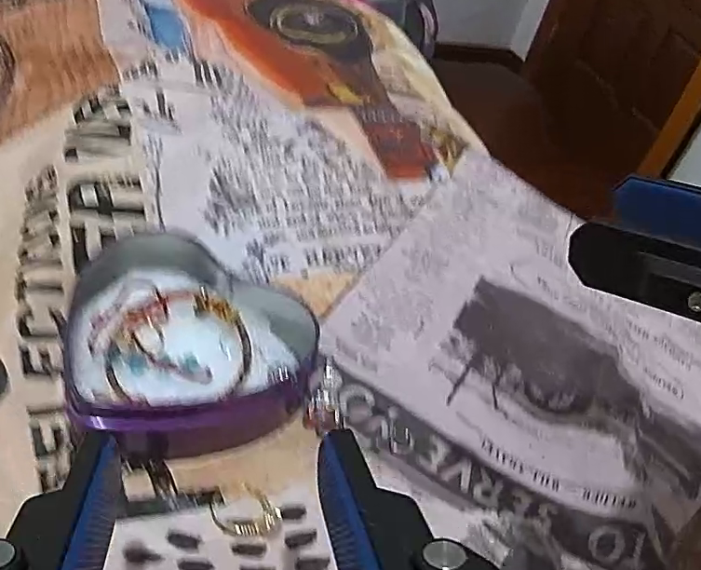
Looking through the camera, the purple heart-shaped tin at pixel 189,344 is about 21.2 centimeters away.
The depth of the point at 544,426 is 25.0 centimeters.
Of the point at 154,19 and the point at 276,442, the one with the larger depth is the point at 154,19.
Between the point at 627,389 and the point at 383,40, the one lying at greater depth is the point at 383,40.
